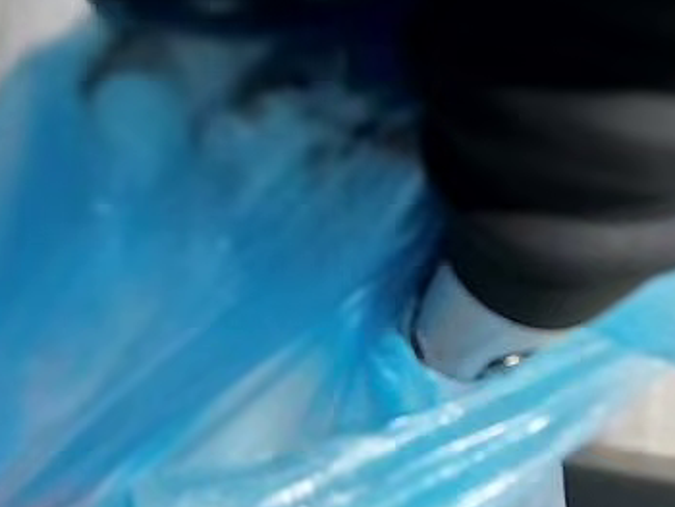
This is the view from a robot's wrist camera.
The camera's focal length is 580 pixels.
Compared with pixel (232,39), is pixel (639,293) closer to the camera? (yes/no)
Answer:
no
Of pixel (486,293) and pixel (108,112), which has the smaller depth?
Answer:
pixel (486,293)
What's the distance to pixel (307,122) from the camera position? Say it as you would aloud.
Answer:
eighty-five millimetres
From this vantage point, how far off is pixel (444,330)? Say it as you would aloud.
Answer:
eighty-seven millimetres
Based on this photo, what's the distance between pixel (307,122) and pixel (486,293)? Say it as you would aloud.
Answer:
thirty-five millimetres
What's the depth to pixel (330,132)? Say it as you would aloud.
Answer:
eighty-five millimetres
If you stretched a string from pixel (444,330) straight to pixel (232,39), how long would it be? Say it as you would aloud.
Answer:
fifty millimetres
